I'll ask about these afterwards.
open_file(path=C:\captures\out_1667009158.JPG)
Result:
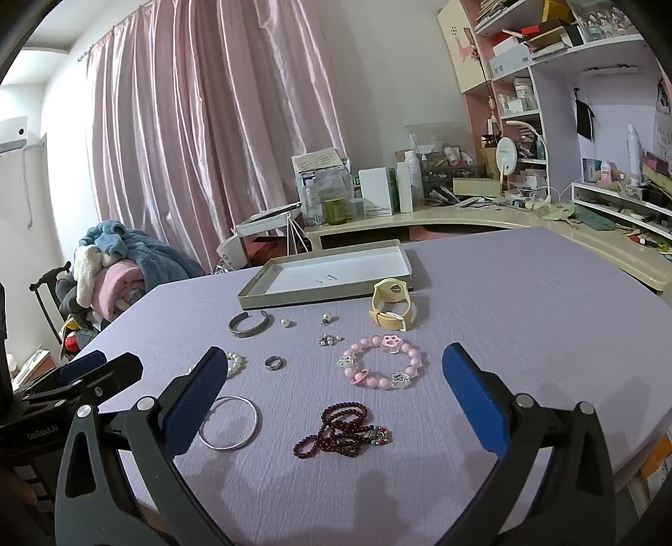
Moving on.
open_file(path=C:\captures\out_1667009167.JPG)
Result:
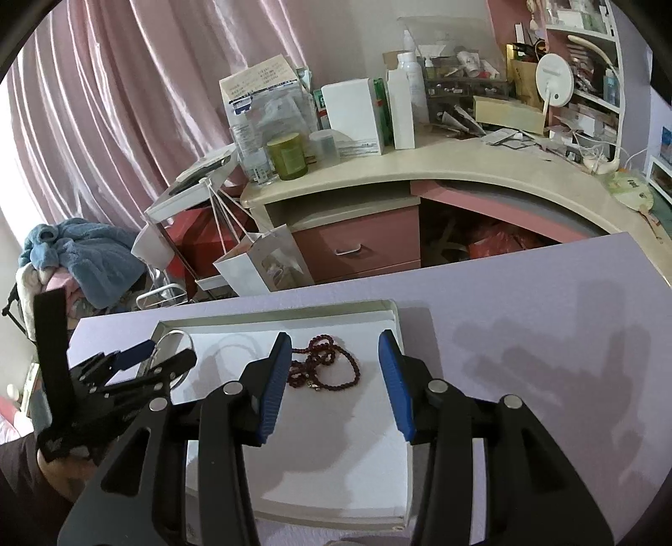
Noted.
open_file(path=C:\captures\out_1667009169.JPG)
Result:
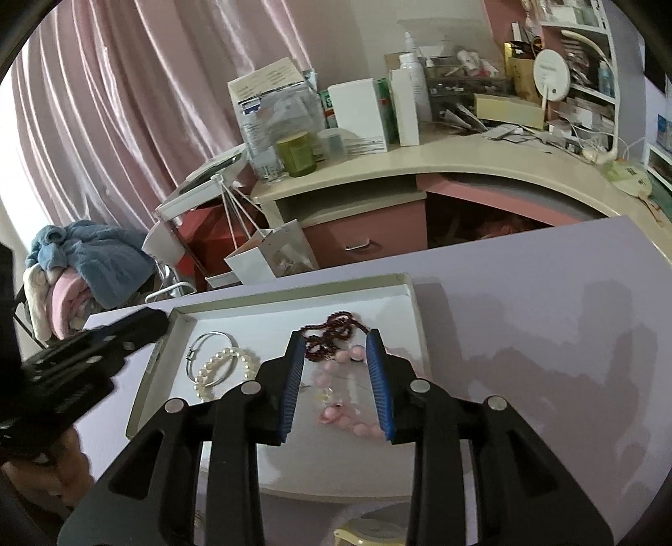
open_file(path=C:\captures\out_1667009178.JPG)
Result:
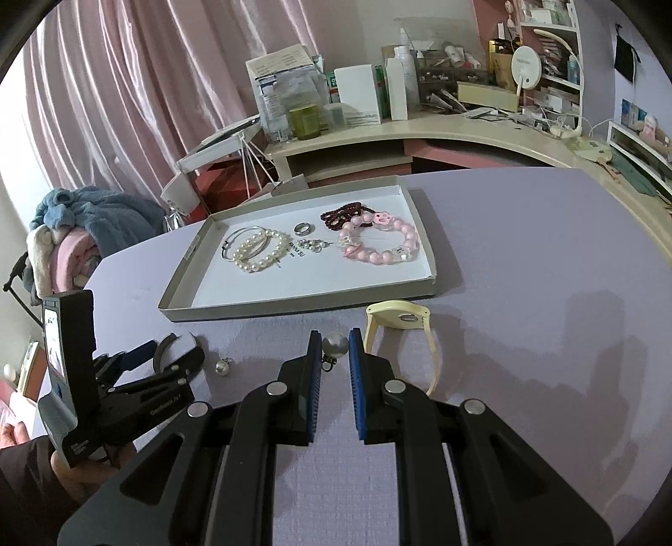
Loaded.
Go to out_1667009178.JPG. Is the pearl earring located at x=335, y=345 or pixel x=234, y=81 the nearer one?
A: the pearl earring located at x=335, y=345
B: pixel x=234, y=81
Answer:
A
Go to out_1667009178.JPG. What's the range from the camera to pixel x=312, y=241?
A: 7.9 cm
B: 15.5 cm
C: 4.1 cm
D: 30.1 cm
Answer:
D
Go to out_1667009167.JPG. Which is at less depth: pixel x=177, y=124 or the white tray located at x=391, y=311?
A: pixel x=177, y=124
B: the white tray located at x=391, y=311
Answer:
B
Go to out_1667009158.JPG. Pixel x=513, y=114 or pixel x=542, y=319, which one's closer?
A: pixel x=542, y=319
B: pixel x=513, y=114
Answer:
A
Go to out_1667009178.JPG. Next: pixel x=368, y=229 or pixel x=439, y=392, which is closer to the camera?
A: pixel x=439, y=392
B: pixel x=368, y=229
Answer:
A
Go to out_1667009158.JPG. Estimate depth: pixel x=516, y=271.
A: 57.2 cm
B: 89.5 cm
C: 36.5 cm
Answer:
C
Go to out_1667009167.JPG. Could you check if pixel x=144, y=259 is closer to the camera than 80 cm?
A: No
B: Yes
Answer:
B
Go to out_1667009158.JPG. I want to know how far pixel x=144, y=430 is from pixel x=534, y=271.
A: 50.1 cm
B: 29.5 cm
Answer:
A
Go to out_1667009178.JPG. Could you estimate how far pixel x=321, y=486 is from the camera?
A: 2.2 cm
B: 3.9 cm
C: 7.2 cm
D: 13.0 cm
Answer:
D
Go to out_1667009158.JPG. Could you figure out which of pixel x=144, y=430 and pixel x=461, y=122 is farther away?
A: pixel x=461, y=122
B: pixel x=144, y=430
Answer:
A
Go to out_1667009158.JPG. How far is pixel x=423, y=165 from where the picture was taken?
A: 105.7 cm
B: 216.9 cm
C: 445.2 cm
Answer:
A
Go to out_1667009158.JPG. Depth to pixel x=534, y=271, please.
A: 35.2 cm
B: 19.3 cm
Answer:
A
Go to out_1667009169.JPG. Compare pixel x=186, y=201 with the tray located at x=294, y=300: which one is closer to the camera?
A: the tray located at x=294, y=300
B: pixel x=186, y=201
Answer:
A
